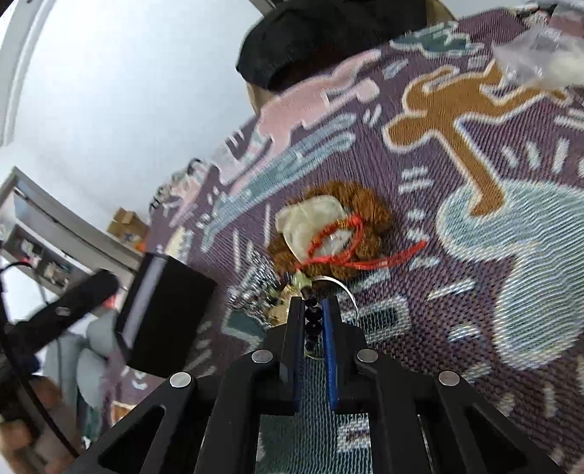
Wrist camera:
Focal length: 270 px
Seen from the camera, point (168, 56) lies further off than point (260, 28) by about 29.2 inches.
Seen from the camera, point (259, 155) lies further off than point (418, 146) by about 7.1 inches.
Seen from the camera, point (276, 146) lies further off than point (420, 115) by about 5.8 inches.
